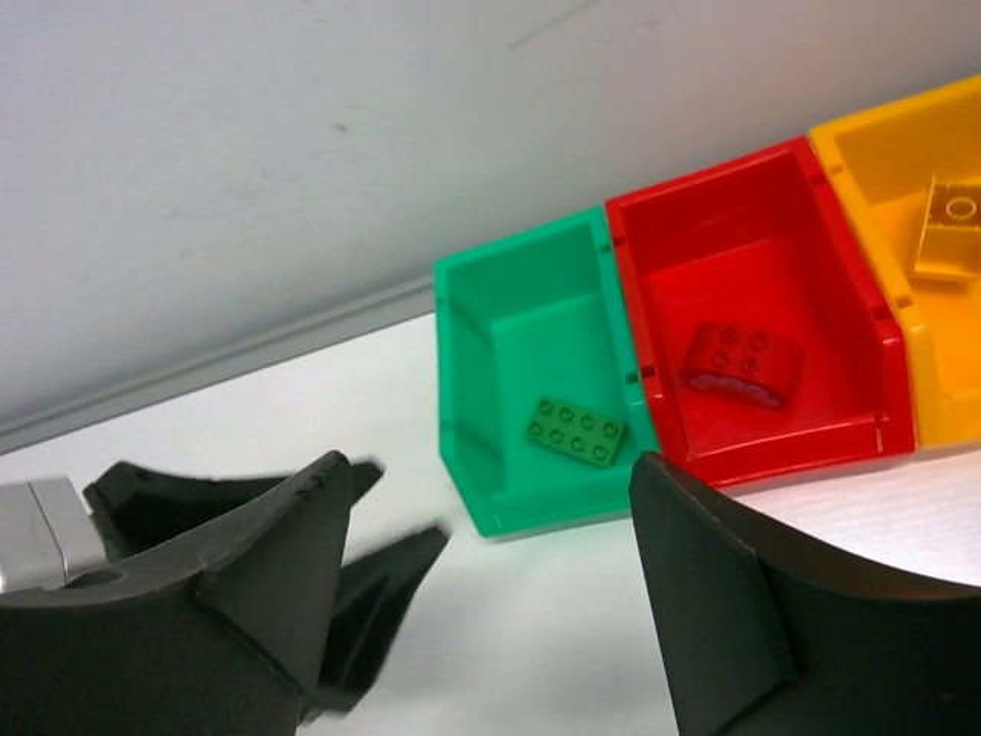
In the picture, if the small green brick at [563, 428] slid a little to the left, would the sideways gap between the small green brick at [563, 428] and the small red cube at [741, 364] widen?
Yes.
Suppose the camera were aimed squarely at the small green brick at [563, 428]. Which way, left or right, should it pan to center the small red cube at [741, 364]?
Right.
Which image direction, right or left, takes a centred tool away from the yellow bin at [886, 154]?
Left.
